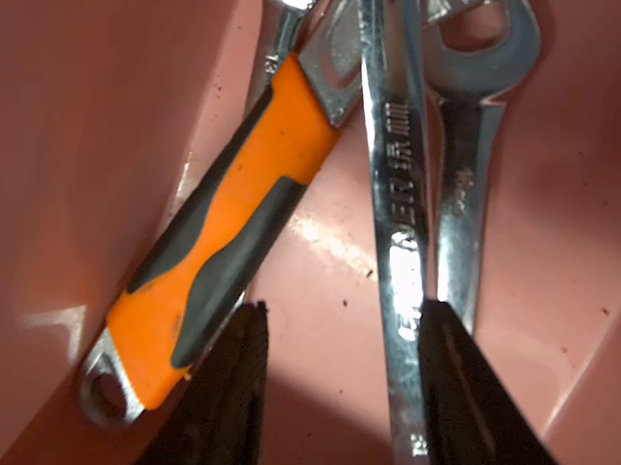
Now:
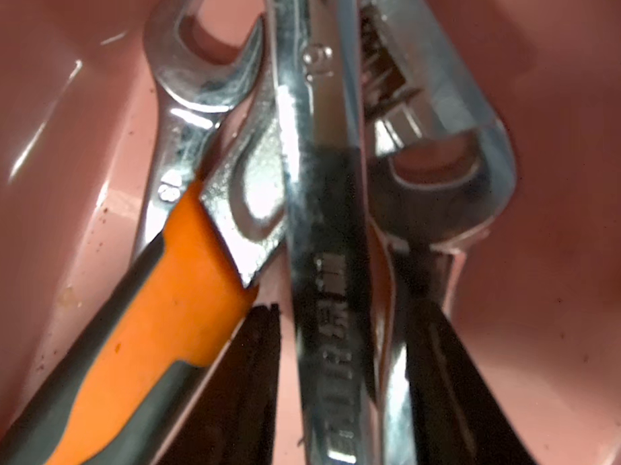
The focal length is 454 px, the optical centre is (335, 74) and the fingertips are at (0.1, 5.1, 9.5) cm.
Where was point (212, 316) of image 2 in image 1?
[308, 143]
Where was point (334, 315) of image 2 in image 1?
[400, 151]
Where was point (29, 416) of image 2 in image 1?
[179, 220]
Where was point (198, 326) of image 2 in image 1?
[298, 151]
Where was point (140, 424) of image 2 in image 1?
[256, 224]
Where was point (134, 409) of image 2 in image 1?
[252, 213]
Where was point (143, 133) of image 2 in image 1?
[248, 26]
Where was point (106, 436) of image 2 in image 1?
[232, 233]
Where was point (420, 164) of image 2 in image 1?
[464, 34]
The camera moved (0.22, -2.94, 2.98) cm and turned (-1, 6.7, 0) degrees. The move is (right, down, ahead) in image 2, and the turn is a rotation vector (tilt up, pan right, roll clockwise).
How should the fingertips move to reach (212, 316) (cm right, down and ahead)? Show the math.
Match in image 1: (308, 143)
Lens distortion: small
Without the rotation = (308, 143) rotated by (1, -6.7, 0) degrees = (254, 136)
Parallax in y = 136 - 316 = -180 px
Pixels from centre = 136 - 74 = 62 px
Depth = (focal length * move down - pixels from centre * move ahead) / parallax = (454 * (-2.94) - 62 * 2.98) / (-180) = (-1334.76 - 184.76) / (-180) = -1519.52 / (-180) = 8.4 cm
Right of the camera ~ -2.3 cm
Down from the camera ~ 4.2 cm
Offset = (right, down, depth) - fingertips = (-2.3, 4.2, 8.4) - (0.1, 5.1, 9.5) = (-2.4, -0.9, -1.1) cm
Between the fingers? maybe
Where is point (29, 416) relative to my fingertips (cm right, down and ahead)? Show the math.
Match in image 1: (179, 220)
Lens distortion: small
Without the rotation = (179, 220) rotated by (1, -6.7, 0) degrees = (118, 218)
Parallax in y = 218 - 416 = -198 px
Pixels from centre = 218 - 74 = 144 px
Depth = (focal length * move down - pixels from centre * move ahead) / parallax = (454 * (-2.94) - 144 * 2.98) / (-198) = (-1334.76 - 429.12) / (-198) = -1763.88 / (-198) = 8.9 cm
Right of the camera ~ -6.0 cm
Down from the camera ~ 6.3 cm
Offset = (right, down, depth) - fingertips = (-6.0, 6.3, 8.9) - (0.1, 5.1, 9.5) = (-6.1, 1.2, -0.6) cm
Between the fingers? no
